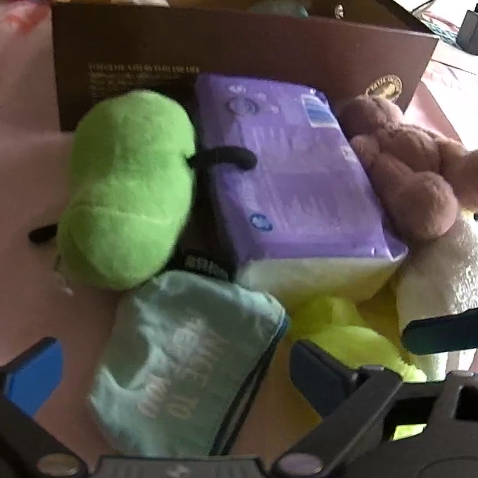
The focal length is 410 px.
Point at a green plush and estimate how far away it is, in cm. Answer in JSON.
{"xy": [127, 214], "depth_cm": 17.0}
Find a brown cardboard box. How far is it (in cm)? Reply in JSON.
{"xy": [111, 49], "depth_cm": 24.4}
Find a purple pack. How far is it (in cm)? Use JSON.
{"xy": [302, 219], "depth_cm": 19.7}
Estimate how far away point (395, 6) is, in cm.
31.8
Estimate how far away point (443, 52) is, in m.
0.487
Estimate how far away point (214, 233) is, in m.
0.211
